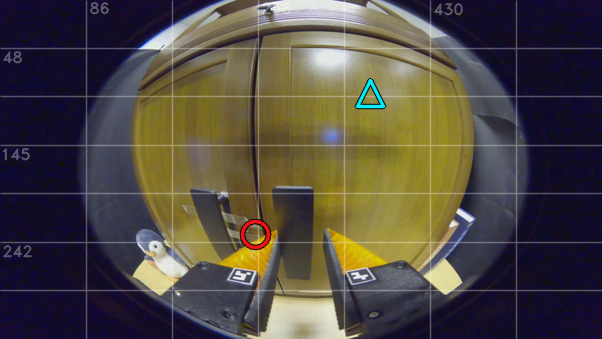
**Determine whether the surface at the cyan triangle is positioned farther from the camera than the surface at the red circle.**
No.

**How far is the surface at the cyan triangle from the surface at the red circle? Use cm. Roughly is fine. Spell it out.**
Twenty centimetres.

